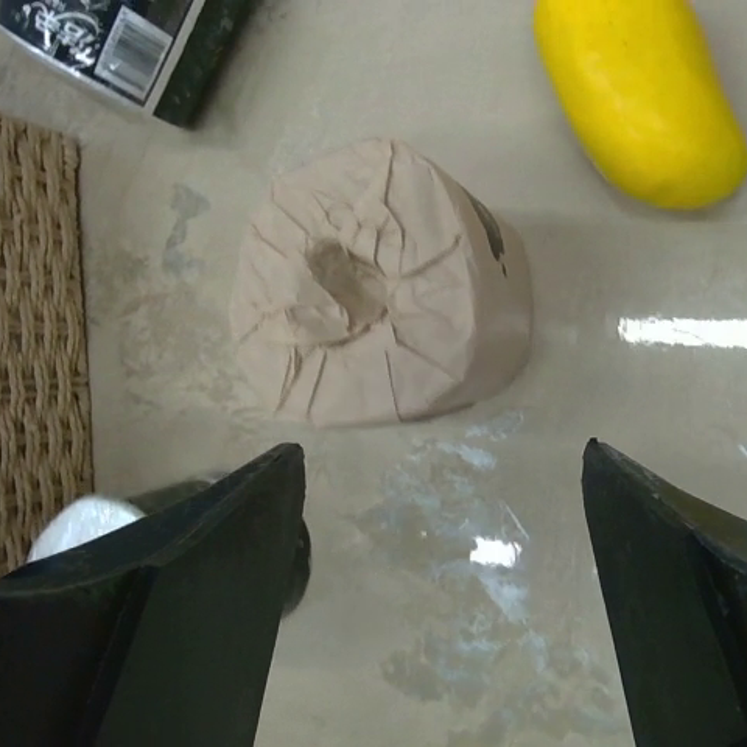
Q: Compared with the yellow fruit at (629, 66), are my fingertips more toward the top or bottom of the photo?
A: Bottom.
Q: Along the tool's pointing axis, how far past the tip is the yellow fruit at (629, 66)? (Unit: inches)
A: Approximately 6.7 in.
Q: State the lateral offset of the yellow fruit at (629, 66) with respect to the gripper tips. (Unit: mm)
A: Right by 74 mm.
